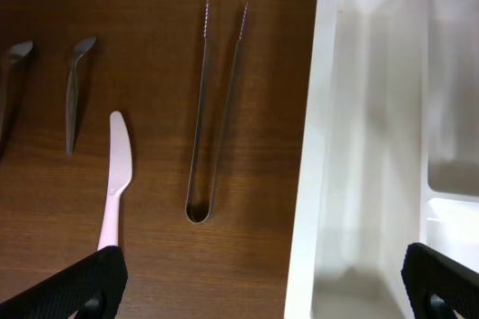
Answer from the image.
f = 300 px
Would tapping the pale plastic knife @ (x=113, y=183) from the right move it closer to the middle of the image?
Answer: no
If someone wants to set a spoon beside the pale plastic knife @ (x=113, y=183) on the side opposite the gripper, which side, right or left, in the camera's view should they use?
Answer: left
Would it be wrong to say the part of the tray @ (x=384, y=129) is in the left half of the picture?
Answer: yes
